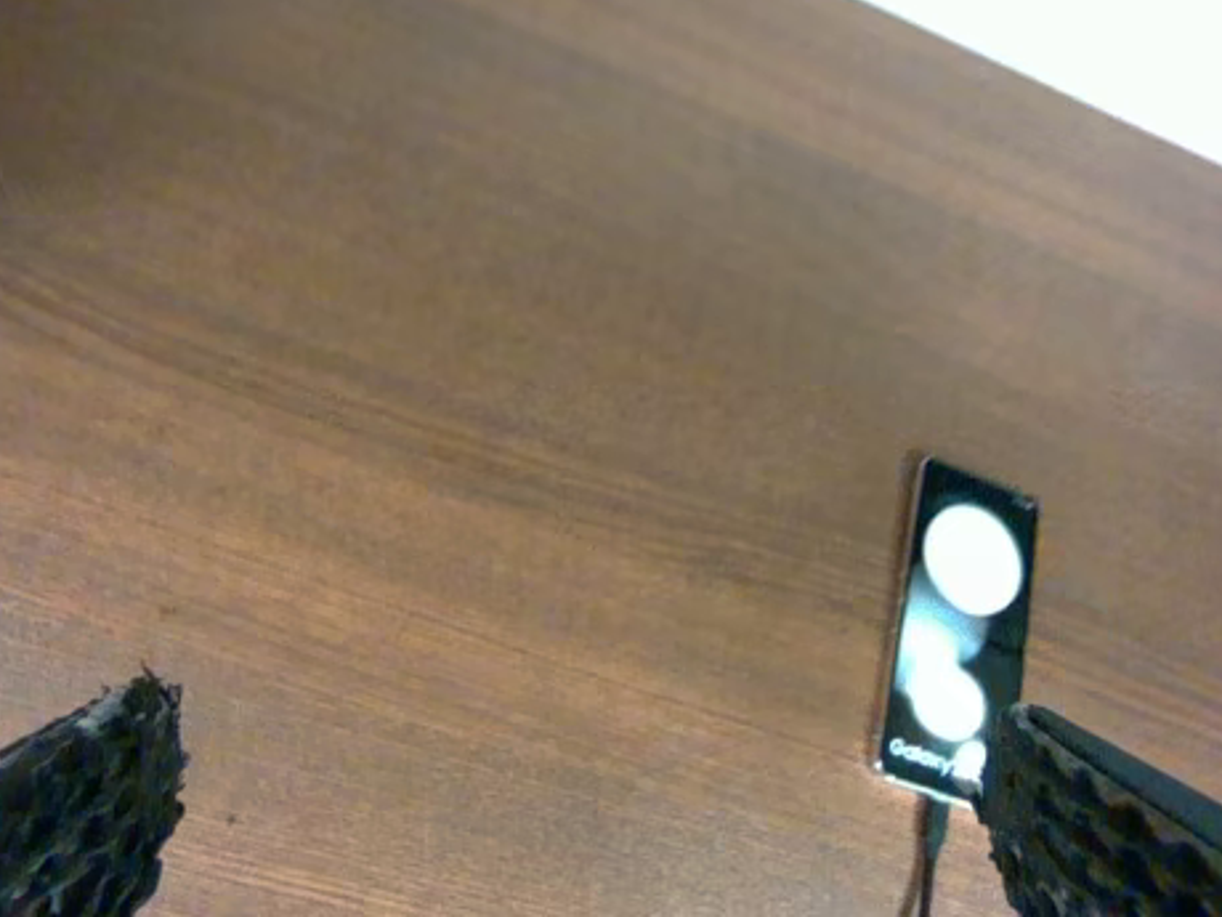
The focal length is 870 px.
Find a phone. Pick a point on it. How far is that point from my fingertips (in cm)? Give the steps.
Where the fingertips would meet: at (590, 744), depth ≈ 9.5 cm
Phone: at (965, 572), depth ≈ 43.7 cm
Ahead = object depth - fingertip depth = 43.7 - 9.5 = 34.2 cm
Right of the fingertips ≈ 18.7 cm
Down from the fingertips ≈ 3.4 cm
Total distance = sqrt(ahead^2 + right^2 + down^2) = sqrt(34.2^2 + 18.7^2 + 3.4^2) = 39.1 cm
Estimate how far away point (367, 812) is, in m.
0.337
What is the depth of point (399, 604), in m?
0.368
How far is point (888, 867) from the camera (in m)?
0.381
